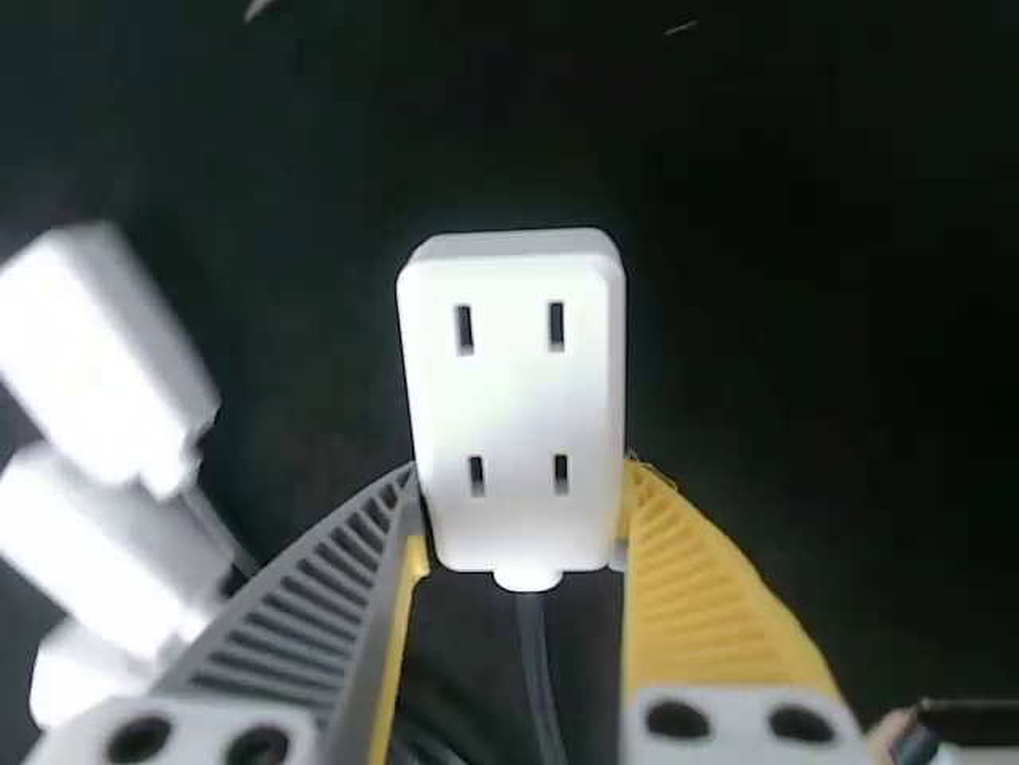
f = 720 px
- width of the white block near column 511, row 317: 3.3 centimetres
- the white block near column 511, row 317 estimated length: 6.0 centimetres
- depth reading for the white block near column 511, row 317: 10.6 centimetres
